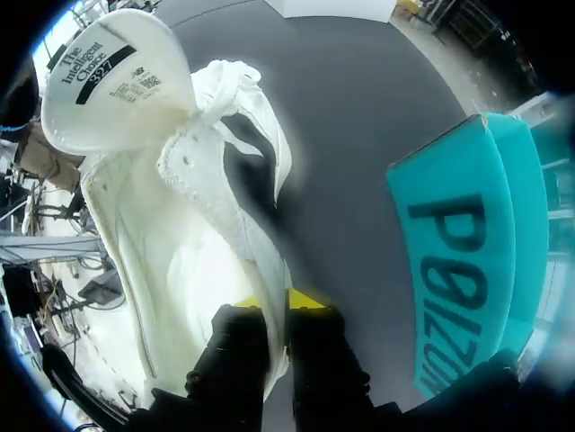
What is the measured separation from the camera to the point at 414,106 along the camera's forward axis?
8.40 inches

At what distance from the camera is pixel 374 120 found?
0.214 m

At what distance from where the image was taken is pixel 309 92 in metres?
0.218

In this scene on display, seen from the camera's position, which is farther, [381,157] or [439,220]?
[381,157]

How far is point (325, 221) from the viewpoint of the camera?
0.209 m

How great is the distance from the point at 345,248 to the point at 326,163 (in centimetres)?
10.2

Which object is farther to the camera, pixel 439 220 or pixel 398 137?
pixel 398 137

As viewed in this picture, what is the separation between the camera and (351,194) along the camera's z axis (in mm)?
210

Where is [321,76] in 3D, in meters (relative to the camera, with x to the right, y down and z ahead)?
(0.059, -0.208, 0.219)

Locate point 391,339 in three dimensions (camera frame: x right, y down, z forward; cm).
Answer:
(15.8, 17.5, 19.7)

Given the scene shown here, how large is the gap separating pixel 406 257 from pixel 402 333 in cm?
11.9

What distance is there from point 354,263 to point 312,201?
88mm

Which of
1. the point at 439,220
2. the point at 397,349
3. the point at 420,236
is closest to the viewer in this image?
the point at 439,220

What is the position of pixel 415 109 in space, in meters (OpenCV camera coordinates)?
(0.219, -0.177, 0.213)

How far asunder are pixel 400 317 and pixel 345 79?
1.159 feet

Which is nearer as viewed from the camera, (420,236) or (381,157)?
(420,236)

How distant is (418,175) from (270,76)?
9.25 inches

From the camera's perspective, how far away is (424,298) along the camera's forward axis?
17.1 centimetres

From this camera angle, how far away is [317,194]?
0.692 ft

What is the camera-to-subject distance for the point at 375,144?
0.212 metres

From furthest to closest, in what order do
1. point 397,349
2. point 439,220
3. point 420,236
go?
point 397,349 > point 420,236 > point 439,220

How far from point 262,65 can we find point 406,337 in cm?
47.0

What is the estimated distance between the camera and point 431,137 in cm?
21.0
